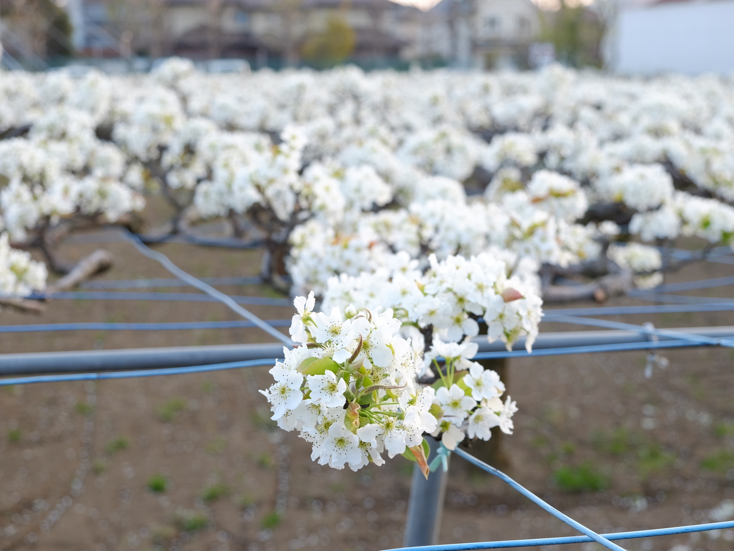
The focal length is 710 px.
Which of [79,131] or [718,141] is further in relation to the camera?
[718,141]

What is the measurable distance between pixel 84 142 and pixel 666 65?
2253 centimetres

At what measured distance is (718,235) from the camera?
316 cm

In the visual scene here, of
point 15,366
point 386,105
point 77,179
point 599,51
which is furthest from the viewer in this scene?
point 599,51

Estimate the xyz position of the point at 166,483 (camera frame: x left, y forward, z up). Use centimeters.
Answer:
(114, 403, -118)

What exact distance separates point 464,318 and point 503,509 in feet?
9.38

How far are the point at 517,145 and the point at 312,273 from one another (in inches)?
84.1

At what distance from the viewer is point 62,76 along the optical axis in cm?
495

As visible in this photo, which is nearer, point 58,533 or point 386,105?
point 58,533

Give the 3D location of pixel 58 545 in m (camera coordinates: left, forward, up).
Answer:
(1.53, 3.53, -1.34)

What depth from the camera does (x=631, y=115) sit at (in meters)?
5.57

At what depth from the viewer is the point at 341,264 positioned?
91.0 inches

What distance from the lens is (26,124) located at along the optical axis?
4.61m

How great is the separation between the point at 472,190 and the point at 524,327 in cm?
410

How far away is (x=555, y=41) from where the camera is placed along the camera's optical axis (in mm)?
26946

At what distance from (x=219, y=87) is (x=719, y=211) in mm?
6028

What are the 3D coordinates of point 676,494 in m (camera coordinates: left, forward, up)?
(-1.76, 4.04, -1.24)

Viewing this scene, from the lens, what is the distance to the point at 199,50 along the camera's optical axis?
111 ft

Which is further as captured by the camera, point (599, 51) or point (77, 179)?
point (599, 51)

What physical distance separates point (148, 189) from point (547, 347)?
14.0 feet

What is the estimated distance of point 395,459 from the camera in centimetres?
435

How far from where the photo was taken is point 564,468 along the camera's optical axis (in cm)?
423

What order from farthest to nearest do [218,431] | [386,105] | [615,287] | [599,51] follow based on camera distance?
1. [599,51]
2. [386,105]
3. [218,431]
4. [615,287]
